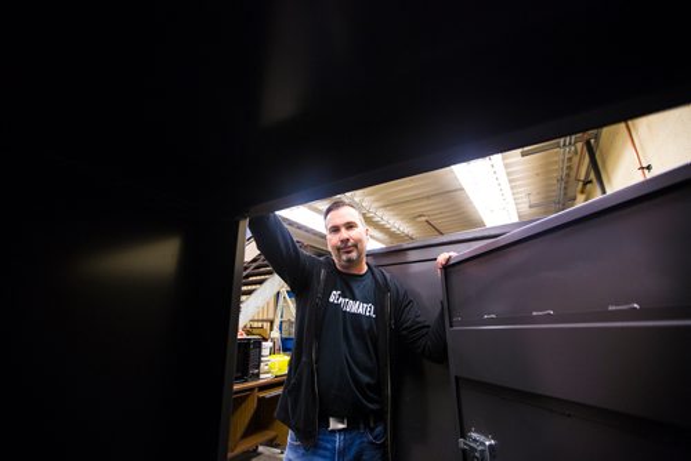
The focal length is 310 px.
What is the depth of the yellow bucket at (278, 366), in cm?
294.0
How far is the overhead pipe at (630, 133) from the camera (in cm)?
141.2
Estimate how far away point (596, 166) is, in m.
1.938
